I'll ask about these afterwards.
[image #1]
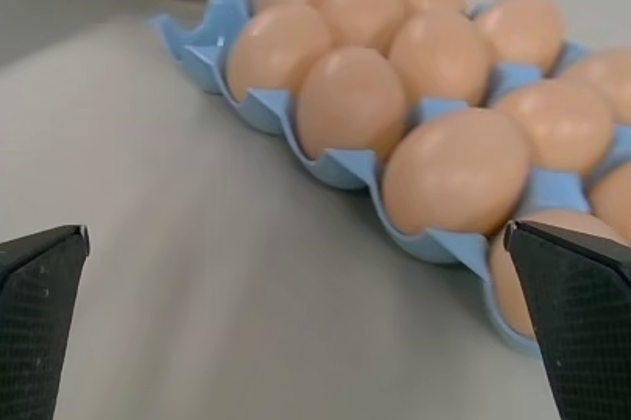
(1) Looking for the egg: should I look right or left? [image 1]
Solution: right
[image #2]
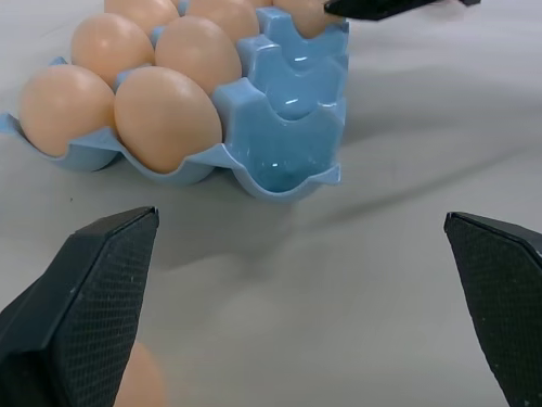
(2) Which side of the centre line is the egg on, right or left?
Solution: left
